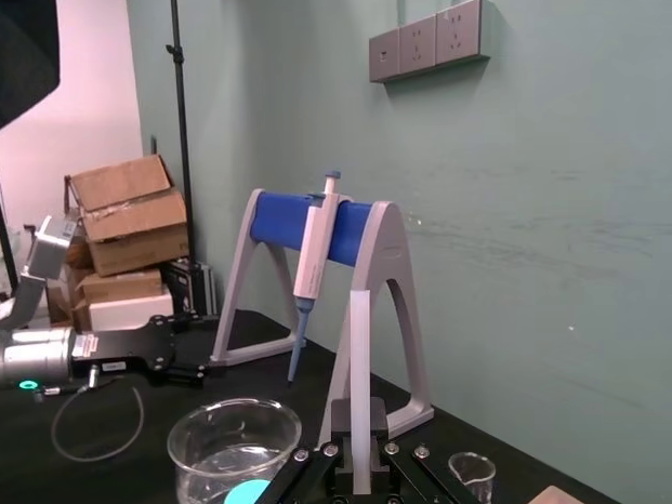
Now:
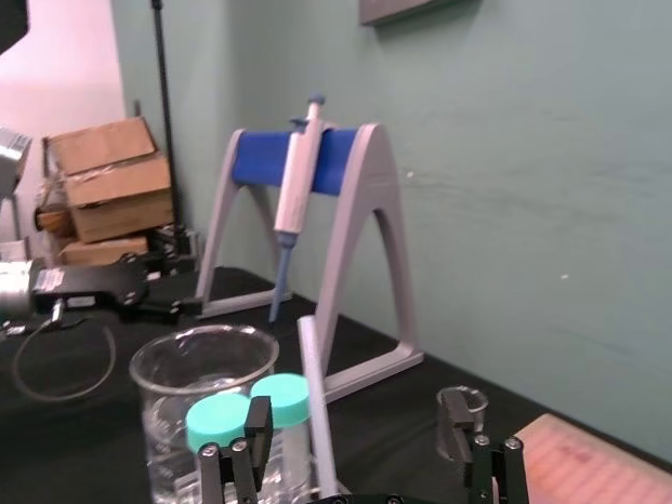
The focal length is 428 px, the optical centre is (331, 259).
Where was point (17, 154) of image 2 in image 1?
[66, 241]
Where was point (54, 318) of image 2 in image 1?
[90, 384]
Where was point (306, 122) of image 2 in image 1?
[323, 196]
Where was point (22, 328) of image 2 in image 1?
[58, 389]
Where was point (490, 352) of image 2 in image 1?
[500, 398]
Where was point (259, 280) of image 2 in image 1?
[274, 326]
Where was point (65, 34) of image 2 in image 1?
[88, 75]
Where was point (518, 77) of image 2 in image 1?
[522, 137]
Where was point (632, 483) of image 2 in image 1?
out of view
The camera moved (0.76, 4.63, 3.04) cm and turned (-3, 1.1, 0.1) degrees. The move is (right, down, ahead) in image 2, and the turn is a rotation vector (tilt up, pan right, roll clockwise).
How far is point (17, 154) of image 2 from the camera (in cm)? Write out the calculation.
Same point in image 1: (66, 241)
Lens distortion: small
With the camera's turn undone = (66, 241) rotated by (3, -1.1, -0.1) degrees = (53, 219)
Shift in y = 219 - 154 = 65 px
Pixels from centre = 219 - 259 = -40 px
Depth = (focal length * move down - pixels from centre * move ahead) / shift = (428 * 4.63 - (-40) * 3.04) / 65 = (1981.64 - (-121.6)) / 65 = 2103.24 / 65 = 32.4 cm
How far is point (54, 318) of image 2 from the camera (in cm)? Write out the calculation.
Same point in image 1: (90, 384)
Lens distortion: small
With the camera's turn undone = (90, 384) rotated by (3, -1.1, -0.1) degrees = (83, 362)
Shift in y = 362 - 318 = 44 px
Pixels from centre = 362 - 259 = 103 px
Depth = (focal length * move down - pixels from centre * move ahead) / shift = (428 * 4.63 - 103 * 3.04) / 44 = (1981.64 - 313.12) / 44 = 1668.52 / 44 = 37.9 cm
